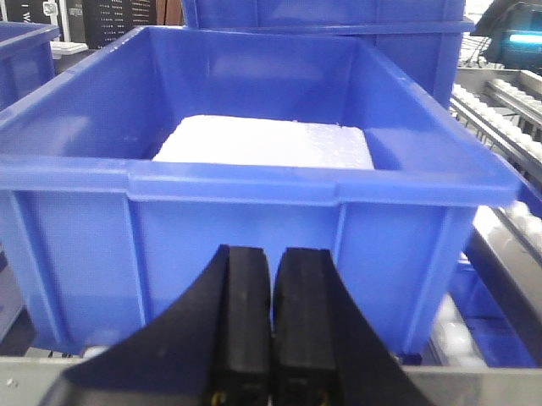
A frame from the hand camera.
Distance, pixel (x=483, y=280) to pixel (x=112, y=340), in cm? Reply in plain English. Measured in 3D, the distance from pixel (x=483, y=280) to pixel (x=112, y=340) is 38 centimetres.
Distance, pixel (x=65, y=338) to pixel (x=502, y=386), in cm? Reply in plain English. Measured in 3D, the distance from pixel (x=65, y=338) to pixel (x=502, y=386) is 32 centimetres.
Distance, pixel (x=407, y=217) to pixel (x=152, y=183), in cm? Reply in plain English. Measured in 3D, the distance from pixel (x=407, y=217) to pixel (x=152, y=183) is 17 centimetres.
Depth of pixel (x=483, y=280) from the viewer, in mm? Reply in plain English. The camera sees pixel (x=483, y=280) at a depth of 451 millimetres.
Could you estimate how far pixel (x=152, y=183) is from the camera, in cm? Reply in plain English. Measured from the camera, pixel (x=152, y=183) is 24 centimetres away.
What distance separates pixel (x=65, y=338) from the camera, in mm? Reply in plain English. Measured from the camera, pixel (x=65, y=338) is 331 millimetres away.
